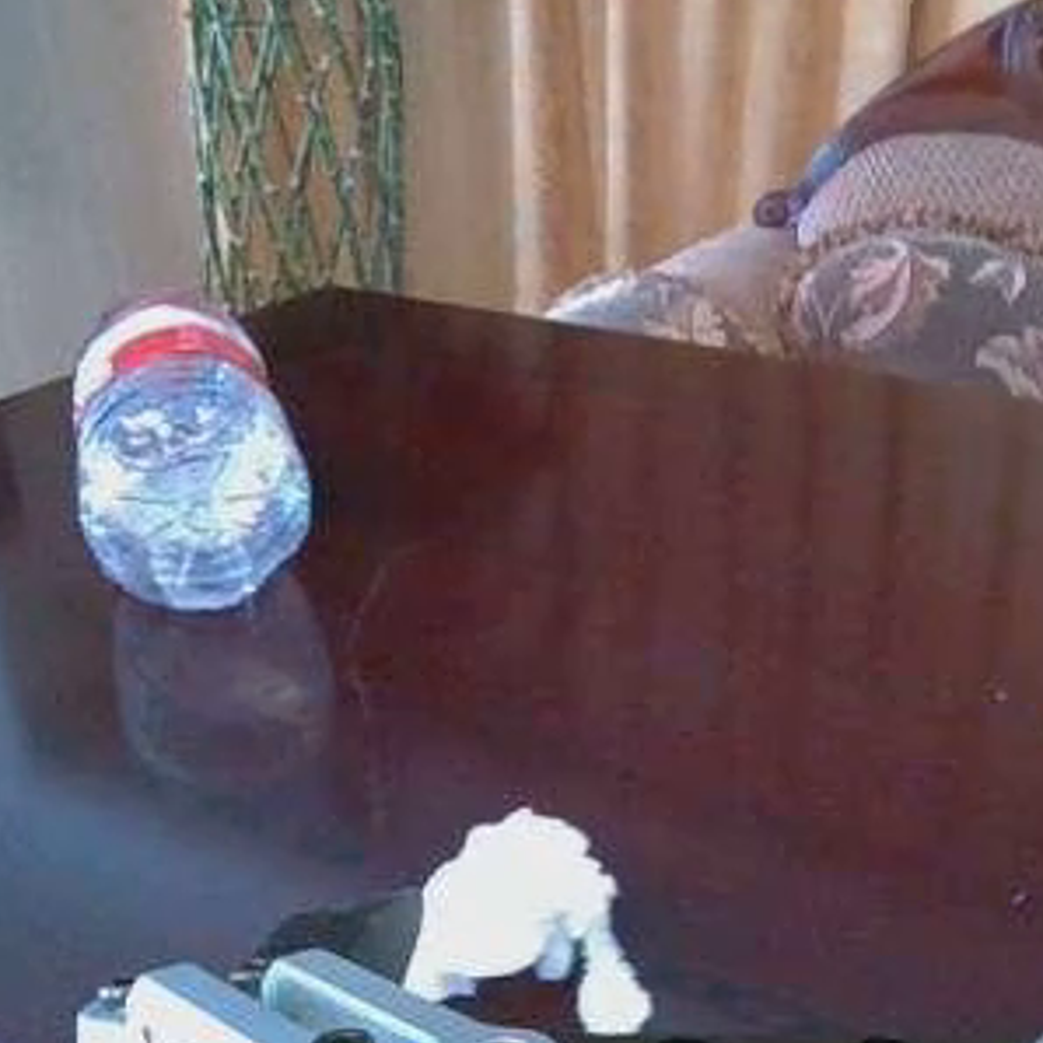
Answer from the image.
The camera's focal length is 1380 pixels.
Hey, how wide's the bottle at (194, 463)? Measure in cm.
6.4 centimetres wide.
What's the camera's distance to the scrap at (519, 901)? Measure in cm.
Around 26.0 centimetres.
